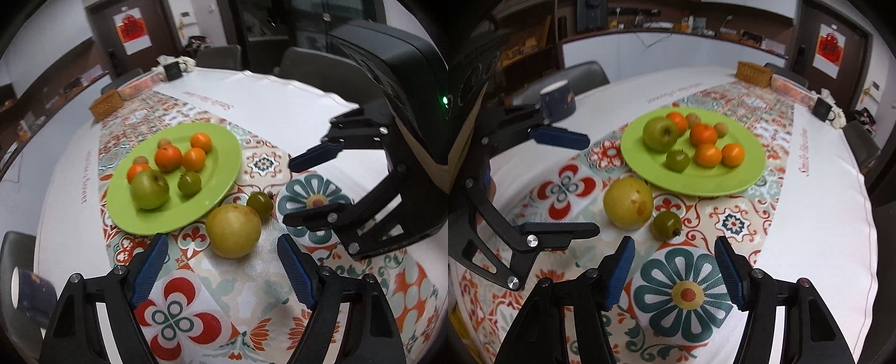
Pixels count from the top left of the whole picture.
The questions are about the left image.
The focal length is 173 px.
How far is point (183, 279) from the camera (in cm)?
15.3
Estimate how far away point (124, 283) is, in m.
0.065
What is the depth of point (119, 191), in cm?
23.3
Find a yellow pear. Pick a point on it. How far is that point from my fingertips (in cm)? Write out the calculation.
Where the fingertips would meet: pixel (221, 235), depth ~ 13.1 cm
Yellow pear: pixel (233, 230), depth ~ 13.1 cm
Forward = object depth - fingertip depth = 13.1 - 13.1 = 0.0 cm
Right of the fingertips ~ 0.9 cm
Down from the fingertips ~ -0.4 cm
Straight-line distance = sqrt(forward**2 + right**2 + down**2) = sqrt(0.0**2 + 0.9**2 + (-0.4)**2) = 1.0 cm
